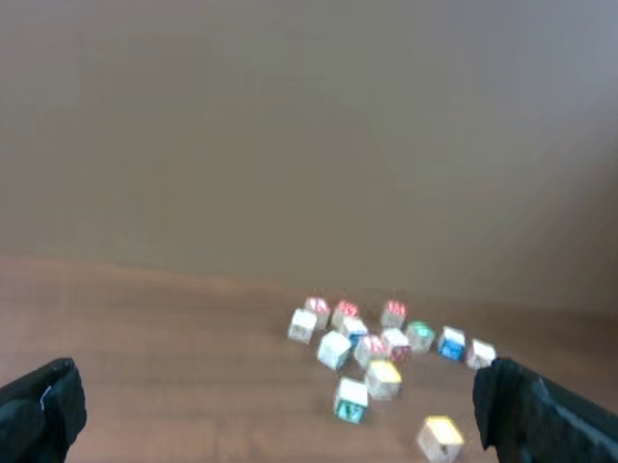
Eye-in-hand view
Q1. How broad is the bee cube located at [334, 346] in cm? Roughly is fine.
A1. 4

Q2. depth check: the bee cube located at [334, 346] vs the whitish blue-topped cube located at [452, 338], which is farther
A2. whitish blue-topped cube

